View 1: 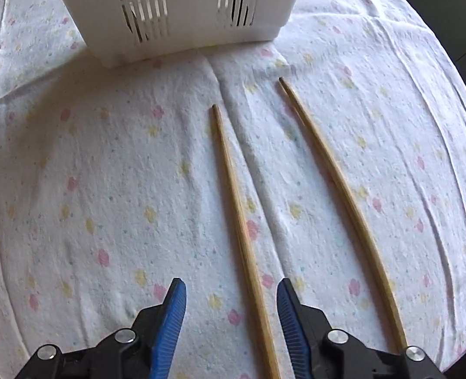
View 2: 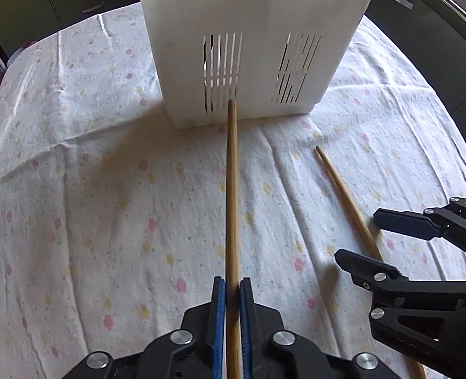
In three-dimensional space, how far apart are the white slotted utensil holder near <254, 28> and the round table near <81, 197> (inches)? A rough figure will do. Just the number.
7
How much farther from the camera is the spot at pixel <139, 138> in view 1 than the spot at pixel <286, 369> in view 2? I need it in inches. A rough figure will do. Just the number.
3
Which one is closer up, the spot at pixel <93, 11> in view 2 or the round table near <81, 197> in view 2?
round table near <81, 197> in view 2
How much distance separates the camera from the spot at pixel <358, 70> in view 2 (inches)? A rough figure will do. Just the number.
11
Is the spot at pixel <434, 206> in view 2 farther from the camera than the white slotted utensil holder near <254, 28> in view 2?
yes
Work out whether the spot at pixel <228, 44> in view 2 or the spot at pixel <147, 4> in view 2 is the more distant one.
spot at pixel <228, 44> in view 2
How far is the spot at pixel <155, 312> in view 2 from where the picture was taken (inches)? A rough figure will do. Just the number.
6
